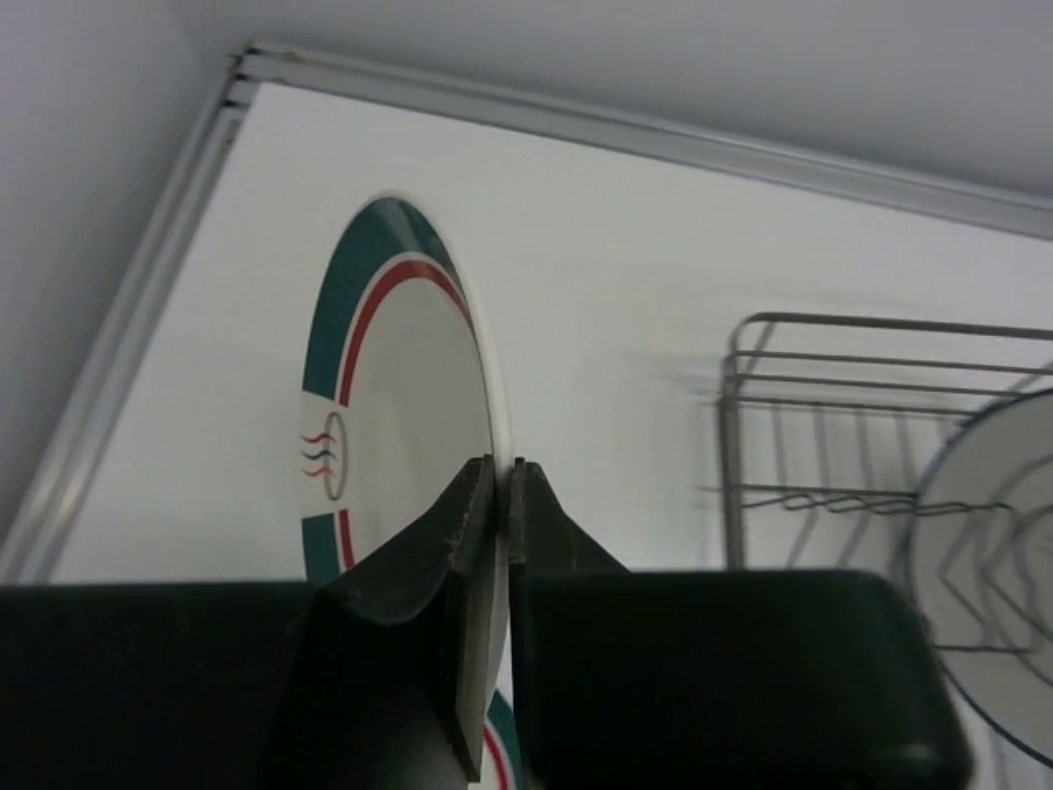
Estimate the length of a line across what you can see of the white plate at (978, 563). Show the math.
Actual size: about 18.2 cm
Opposite edges: (980, 415), (980, 715)
Apparent size = 715 - 415 = 300 px
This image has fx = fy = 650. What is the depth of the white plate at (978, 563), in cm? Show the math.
Distance from the camera = focal length * actual size / apparent size = 650 * 18.2 / 300 = 39.4 cm
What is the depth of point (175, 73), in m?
0.577
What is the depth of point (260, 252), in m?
0.488
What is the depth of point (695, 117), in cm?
57.1
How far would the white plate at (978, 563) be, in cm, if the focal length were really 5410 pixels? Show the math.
Distance from the camera = focal length * actual size / apparent size = 5410 * 18.2 / 300 = 328.2 cm
